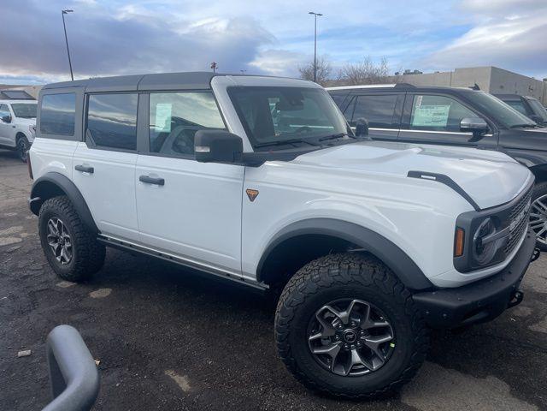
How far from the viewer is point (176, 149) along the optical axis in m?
3.44

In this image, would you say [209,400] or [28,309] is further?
[28,309]

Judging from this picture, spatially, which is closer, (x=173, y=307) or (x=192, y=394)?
(x=192, y=394)

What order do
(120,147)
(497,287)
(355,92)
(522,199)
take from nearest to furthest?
1. (497,287)
2. (522,199)
3. (120,147)
4. (355,92)

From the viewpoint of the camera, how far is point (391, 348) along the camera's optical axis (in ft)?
8.30

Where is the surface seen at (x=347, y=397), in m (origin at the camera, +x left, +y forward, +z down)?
(-0.43, 2.64, 1.11)

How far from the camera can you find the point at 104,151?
13.0ft

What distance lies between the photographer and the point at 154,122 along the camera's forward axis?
143 inches

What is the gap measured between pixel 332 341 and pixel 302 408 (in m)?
0.42

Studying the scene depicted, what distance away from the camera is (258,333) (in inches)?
136

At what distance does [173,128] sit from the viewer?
11.4ft

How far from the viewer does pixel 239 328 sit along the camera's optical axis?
139 inches

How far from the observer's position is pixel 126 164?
12.2 ft

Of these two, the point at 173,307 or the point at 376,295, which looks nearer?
the point at 376,295

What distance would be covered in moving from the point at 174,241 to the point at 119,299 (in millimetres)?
1074

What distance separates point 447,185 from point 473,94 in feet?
12.8

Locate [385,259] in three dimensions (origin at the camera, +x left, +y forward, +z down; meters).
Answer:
(-0.59, 2.39, 0.28)

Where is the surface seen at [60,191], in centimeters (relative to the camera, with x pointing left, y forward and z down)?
(213, 455, -14)

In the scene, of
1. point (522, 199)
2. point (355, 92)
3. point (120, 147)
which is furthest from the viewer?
point (355, 92)

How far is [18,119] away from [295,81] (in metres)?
12.3

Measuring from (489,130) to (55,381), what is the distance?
5.41 metres

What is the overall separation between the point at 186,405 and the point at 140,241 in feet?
5.02

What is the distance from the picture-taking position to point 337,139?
3754 millimetres
